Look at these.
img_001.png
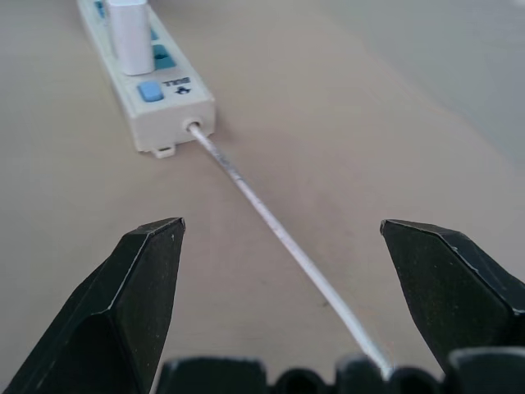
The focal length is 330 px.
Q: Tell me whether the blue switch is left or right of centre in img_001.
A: left
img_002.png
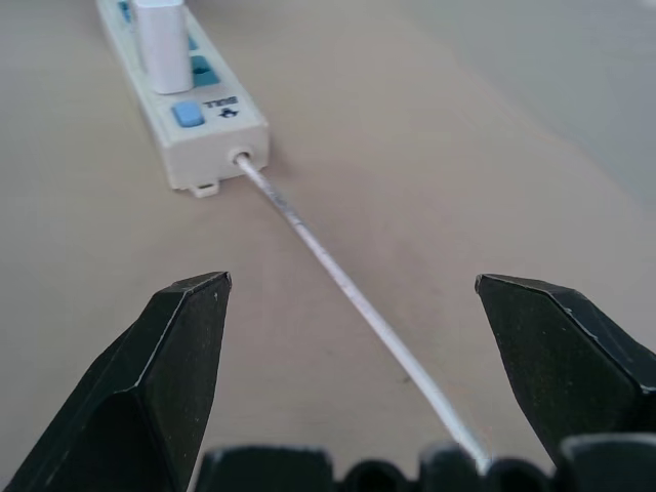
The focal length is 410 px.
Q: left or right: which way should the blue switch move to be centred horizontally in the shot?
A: right
